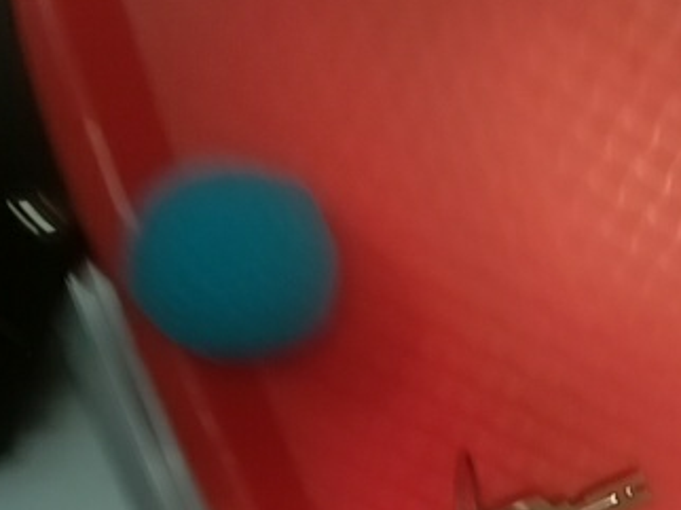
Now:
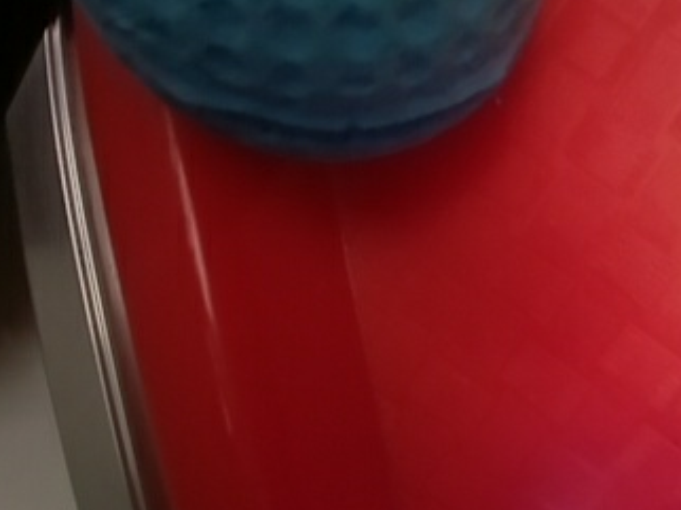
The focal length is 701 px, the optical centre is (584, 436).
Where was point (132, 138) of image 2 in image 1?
[162, 352]
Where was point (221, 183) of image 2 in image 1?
[205, 363]
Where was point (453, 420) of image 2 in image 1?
[328, 445]
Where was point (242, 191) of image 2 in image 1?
[213, 364]
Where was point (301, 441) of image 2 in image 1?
[260, 468]
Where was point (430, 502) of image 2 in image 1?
[323, 485]
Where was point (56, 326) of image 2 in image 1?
[115, 434]
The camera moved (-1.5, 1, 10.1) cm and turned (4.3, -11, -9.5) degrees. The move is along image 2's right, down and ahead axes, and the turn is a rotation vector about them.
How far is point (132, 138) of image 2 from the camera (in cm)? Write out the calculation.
In image 1: (162, 352)
Lens distortion: too large to triangulate
Depth ≈ 6.4 cm
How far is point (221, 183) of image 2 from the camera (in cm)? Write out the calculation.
In image 1: (205, 363)
Lens distortion: too large to triangulate
Depth ≈ 6.8 cm
